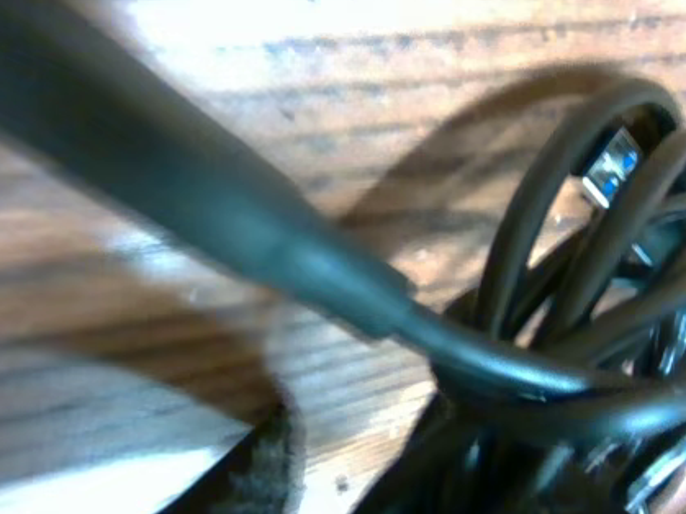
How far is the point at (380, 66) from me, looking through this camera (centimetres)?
About 6.7 centimeters from the camera.

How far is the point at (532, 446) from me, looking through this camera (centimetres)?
About 7.0 centimeters from the camera.

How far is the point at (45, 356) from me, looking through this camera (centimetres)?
About 7.0 centimeters from the camera.

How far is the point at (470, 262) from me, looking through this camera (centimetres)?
About 9.8 centimeters from the camera.

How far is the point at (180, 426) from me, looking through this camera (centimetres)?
About 8.7 centimeters from the camera.

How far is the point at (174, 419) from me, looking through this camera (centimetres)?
About 8.6 centimeters from the camera.

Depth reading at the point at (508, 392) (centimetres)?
Close to 6.7 centimeters.

